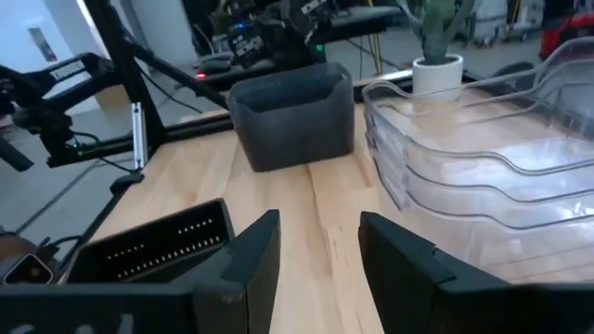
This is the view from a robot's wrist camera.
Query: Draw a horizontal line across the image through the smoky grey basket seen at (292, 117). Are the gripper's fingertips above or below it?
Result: below
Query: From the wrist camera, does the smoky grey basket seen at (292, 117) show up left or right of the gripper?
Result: left
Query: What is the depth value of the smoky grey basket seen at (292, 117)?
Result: 45 cm
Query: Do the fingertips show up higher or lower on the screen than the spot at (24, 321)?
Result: higher
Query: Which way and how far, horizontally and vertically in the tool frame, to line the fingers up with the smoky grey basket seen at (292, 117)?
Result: left 2 cm and down 3 cm
